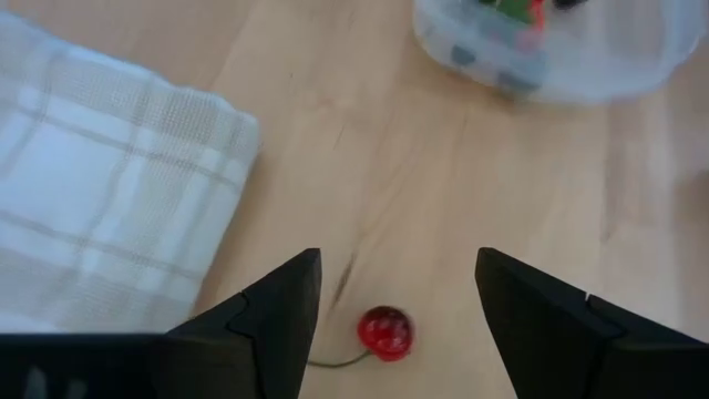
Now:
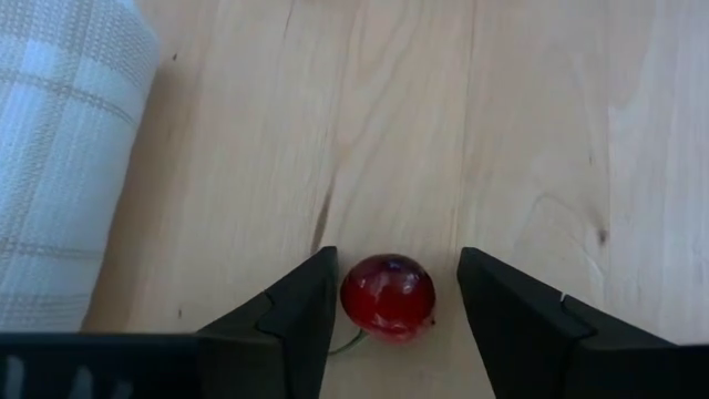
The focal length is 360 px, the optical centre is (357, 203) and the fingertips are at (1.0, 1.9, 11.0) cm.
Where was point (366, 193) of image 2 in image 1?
[374, 265]
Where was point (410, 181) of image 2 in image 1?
[403, 263]
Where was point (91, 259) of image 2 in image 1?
[195, 281]
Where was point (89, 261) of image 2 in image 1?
[194, 281]
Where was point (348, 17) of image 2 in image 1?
[378, 141]
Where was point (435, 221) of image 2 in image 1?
[418, 289]
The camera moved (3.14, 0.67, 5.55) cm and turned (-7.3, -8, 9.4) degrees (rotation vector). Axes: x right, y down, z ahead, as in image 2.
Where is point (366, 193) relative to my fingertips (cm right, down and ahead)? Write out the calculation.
Match in image 1: (374, 265)
Lens distortion: small
With the camera's turn undone = (374, 265) rotated by (7.3, 8, -9.4) degrees = (431, 212)
Parallax in x = 431 - 366 = 65 px
Pixels from centre = 431 - 357 = 74 px
Depth = (focal length × move right - pixels from centre × move ahead) / parallax = (360 × 3.14 - 74 × 5.55) / 65 = (1130.4 - 410.7) / 65 = 719.7 / 65 = 11.1 cm
Right of the camera = (x - centre x) × depth / focal length = (366 - 357) × 11.1 / 360 = 0.3 cm
Down from the camera = (y - centre y) × depth / focal length = (193 - 203) × 11.1 / 360 = -0.3 cm
Offset = (right, down, depth) - fingertips = (0.3, -0.3, 11.1) - (1.0, 1.9, 11.0) = (-0.7, -2.2, 0.1) cm
Is that point where the fingertips would close? no
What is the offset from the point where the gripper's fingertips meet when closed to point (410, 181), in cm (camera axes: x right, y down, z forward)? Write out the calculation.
Match in image 1: (403, 263)
Lens distortion: small
With the camera's turn undone = (403, 263) rotated by (7.3, 8, -9.4) degrees = (460, 205)
Parallax in x = 460 - 410 = 50 px
Pixels from centre = 460 - 357 = 103 px
Depth = (focal length × move right - pixels from centre × move ahead) / parallax = (360 × 3.14 - 103 × 5.55) / 50 = (1130.4 - 571.65) / 50 = 558.75 / 50 = 11.2 cm
Right of the camera = (x - centre x) × depth / focal length = (410 - 357) × 11.2 / 360 = 1.6 cm
Down from the camera = (y - centre y) × depth / focal length = (181 - 203) × 11.2 / 360 = -0.7 cm
Offset = (right, down, depth) - fingertips = (1.6, -0.7, 11.2) - (1.0, 1.9, 11.0) = (0.6, -2.6, 0.2) cm
Is that point where the fingertips would close? no
